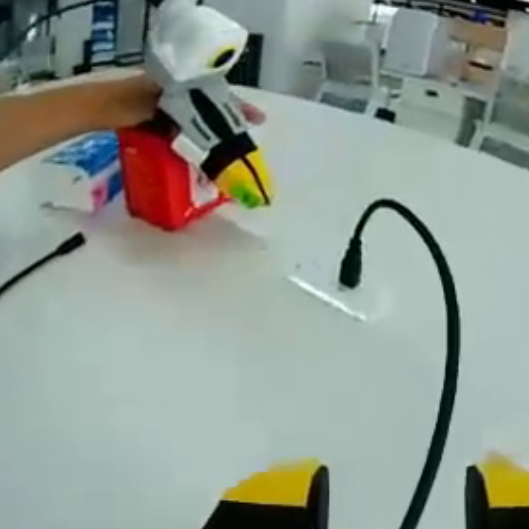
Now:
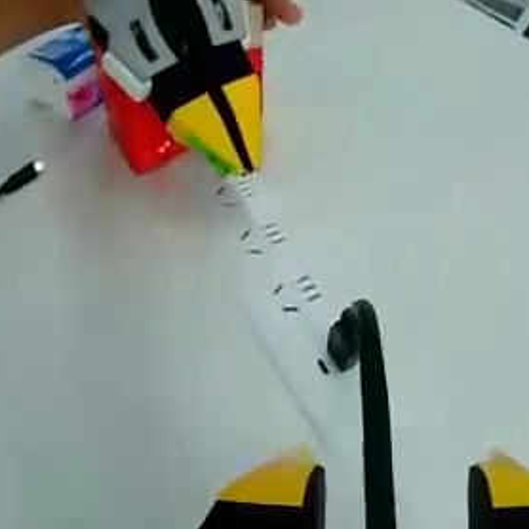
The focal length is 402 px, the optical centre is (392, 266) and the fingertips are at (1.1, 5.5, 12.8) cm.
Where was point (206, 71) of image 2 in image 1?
[236, 147]
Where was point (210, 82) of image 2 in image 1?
[239, 153]
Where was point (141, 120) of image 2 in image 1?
[174, 191]
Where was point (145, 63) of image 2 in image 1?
[205, 141]
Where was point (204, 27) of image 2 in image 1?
[227, 123]
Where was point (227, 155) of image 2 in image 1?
[257, 192]
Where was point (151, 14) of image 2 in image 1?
[197, 113]
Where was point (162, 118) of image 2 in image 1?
[211, 177]
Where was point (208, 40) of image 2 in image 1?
[231, 131]
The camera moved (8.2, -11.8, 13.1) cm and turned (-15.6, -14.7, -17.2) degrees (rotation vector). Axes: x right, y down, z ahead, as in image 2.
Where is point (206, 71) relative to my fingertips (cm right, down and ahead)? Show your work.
Match in image 1: (236, 147)
Lens distortion: too large to triangulate
Depth by eye ≈ 16.3 cm
Right of the camera ≈ -9.0 cm
Down from the camera ≈ -9.5 cm
Offset = (right, down, depth) - fingertips = (-9.0, -9.5, 16.3) - (1.1, 5.5, 12.8) = (-10.1, -15.0, 3.5) cm
Between the fingers? no
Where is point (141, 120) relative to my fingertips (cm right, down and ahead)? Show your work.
Match in image 1: (174, 191)
Lens distortion: too large to triangulate
Depth by eye ≈ 20.1 cm
Right of the camera ≈ -15.4 cm
Down from the camera ≈ -9.0 cm
Offset = (right, down, depth) - fingertips = (-15.4, -9.0, 20.1) - (1.1, 5.5, 12.8) = (-16.5, -14.5, 7.3) cm
Between the fingers? no
